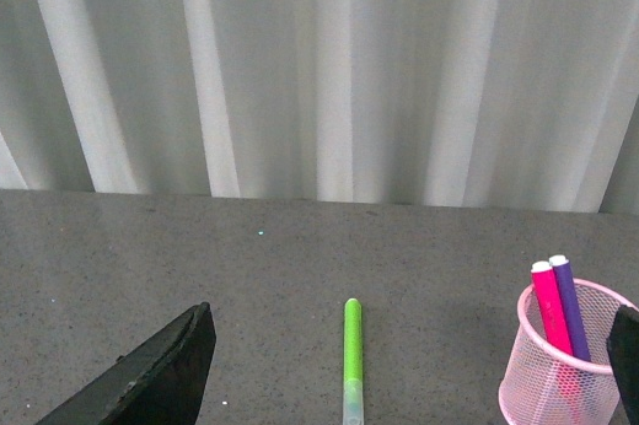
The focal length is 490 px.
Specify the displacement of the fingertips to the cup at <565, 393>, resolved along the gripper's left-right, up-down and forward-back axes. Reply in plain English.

12.7 centimeters right, 19.3 centimeters down and 14.7 centimeters forward from the fingertips.

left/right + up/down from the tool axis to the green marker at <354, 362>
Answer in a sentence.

Shift it 1.5 centimeters left and 24.0 centimeters down.

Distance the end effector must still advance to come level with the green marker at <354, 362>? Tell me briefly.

22.1 centimeters along the approach axis.

